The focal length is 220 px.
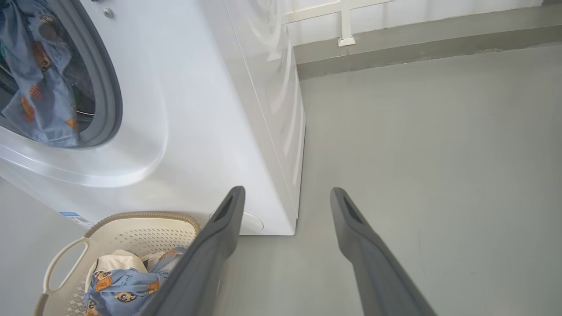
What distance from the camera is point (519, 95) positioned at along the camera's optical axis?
0.573m

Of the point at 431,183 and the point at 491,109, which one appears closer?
the point at 431,183

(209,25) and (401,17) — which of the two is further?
(401,17)

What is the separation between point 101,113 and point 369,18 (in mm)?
1045

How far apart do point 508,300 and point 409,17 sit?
1033mm

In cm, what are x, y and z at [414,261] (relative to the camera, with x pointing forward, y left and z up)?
(36.4, -23.0, -17.7)

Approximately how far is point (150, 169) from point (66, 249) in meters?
0.255

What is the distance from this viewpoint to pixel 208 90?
21.8cm

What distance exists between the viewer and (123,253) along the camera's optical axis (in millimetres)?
421

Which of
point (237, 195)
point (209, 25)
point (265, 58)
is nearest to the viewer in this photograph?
point (237, 195)

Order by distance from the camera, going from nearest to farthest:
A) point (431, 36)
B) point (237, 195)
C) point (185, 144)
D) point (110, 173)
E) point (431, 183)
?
point (237, 195), point (185, 144), point (110, 173), point (431, 183), point (431, 36)

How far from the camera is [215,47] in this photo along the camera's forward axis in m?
0.190

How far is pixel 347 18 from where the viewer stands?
0.858m

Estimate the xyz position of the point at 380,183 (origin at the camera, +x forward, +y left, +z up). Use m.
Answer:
(0.492, -0.230, -0.058)

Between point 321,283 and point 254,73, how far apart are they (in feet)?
1.176

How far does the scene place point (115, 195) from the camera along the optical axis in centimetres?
40.6

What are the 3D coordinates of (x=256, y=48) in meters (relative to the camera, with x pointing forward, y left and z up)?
(0.282, 0.030, 0.143)

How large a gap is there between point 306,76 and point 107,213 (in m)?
0.819

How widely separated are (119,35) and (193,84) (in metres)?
0.084

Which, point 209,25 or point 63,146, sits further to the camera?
point 63,146

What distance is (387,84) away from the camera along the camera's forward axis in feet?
2.530

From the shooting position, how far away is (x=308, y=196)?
51.4 centimetres

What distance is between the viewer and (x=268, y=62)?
1.093ft
